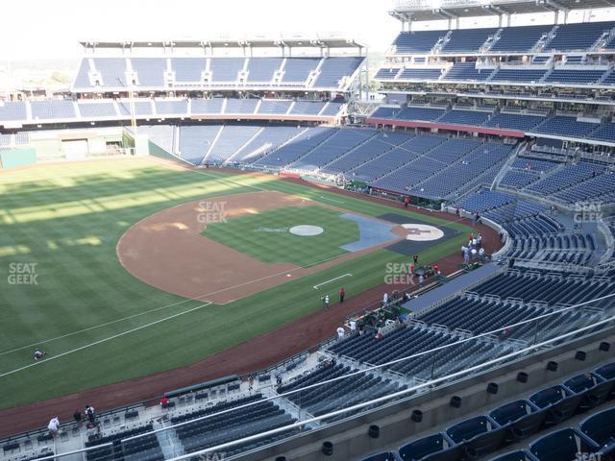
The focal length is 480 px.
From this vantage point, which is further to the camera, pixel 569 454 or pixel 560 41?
pixel 560 41

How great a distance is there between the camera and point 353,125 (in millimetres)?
70000

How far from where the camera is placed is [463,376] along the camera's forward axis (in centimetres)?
910

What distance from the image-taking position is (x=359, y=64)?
240 ft

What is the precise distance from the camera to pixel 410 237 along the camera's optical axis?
37750 mm

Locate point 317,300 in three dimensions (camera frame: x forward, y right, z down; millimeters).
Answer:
(27281, 574, 3960)

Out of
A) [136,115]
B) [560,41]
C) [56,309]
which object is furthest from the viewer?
[136,115]

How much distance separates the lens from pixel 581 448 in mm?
7031

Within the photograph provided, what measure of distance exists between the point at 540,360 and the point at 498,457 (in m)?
3.75

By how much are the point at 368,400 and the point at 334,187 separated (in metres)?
46.1

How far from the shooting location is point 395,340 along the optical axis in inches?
800

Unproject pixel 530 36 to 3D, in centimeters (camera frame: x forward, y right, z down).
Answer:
(5453, 2538, -2200)

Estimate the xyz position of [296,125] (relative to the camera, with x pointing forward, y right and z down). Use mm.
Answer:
(73312, -1688, -16072)

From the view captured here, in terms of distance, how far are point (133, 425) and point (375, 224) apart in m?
28.2

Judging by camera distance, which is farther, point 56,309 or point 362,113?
point 362,113

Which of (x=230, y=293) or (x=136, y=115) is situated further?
(x=136, y=115)

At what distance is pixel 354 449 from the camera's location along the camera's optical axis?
791 centimetres

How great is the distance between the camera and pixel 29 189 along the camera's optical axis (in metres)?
49.9

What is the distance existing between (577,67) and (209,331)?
4496 centimetres

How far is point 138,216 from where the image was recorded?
42.2 m

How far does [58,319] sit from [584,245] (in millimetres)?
29674

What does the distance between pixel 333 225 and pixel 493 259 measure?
13.9 metres

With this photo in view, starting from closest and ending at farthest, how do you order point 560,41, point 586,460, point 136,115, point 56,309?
point 586,460
point 56,309
point 560,41
point 136,115
